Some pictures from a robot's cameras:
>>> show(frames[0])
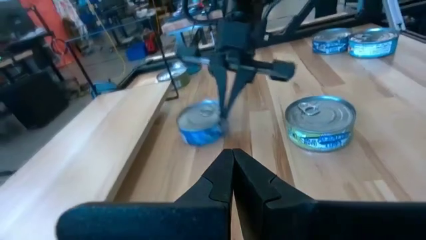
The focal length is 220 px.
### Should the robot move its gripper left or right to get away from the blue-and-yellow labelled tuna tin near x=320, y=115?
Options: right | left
left

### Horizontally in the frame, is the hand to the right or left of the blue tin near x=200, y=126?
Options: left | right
right

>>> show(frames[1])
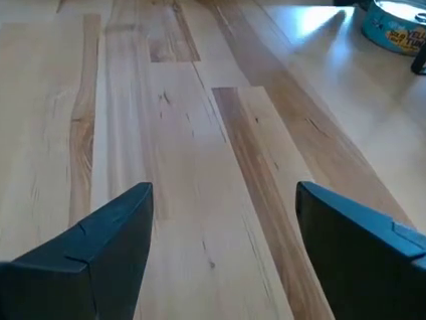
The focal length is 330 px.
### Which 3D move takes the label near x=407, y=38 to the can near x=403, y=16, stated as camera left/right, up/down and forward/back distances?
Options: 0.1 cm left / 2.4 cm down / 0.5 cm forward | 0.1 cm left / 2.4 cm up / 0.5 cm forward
0.1 cm left / 2.4 cm up / 0.5 cm forward

